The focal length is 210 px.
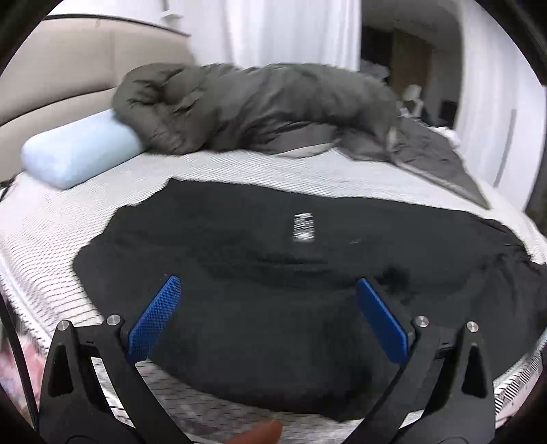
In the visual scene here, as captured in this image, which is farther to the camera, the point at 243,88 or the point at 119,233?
the point at 243,88

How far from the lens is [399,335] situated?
0.060m

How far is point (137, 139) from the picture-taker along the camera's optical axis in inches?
23.74

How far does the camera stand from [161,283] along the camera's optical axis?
95 millimetres

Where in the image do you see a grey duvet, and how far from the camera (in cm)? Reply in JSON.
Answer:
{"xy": [259, 105], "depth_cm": 60.0}

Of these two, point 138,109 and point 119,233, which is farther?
point 138,109

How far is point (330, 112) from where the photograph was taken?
0.674m

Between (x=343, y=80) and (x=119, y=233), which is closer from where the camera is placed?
(x=119, y=233)

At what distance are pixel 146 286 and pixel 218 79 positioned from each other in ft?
2.315

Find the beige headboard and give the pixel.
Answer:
(68,67)

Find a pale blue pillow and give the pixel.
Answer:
[82,150]

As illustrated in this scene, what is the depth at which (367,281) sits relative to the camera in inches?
4.01

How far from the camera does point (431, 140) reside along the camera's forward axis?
0.726m

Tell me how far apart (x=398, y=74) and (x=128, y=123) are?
376.9 centimetres

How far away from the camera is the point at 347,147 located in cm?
67.6

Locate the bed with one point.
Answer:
[50, 211]

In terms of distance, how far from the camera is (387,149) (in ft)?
2.068

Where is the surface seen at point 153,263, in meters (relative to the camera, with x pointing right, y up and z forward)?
(-0.129, -0.049, 0.208)

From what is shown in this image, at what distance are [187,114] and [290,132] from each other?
0.356 meters

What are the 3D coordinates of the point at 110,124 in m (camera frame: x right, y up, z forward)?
(-0.539, 0.323, 0.514)

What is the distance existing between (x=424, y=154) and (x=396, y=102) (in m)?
0.237

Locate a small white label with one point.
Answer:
(303, 227)
